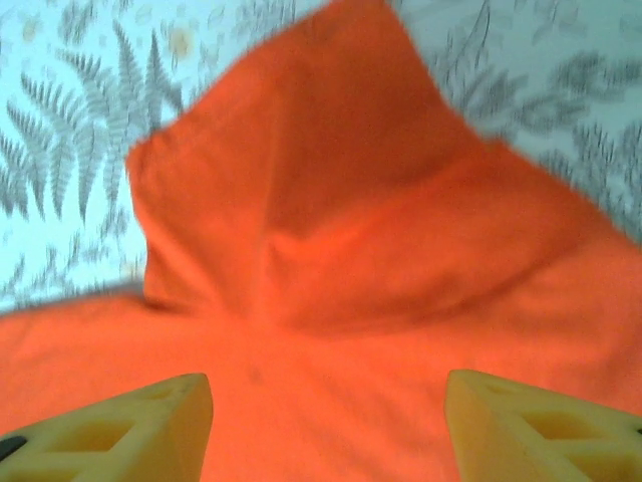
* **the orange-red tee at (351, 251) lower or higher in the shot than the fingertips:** higher
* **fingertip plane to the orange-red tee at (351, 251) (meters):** 0.087
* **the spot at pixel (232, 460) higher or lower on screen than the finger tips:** lower
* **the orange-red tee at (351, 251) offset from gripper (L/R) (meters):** 0.012 to the right
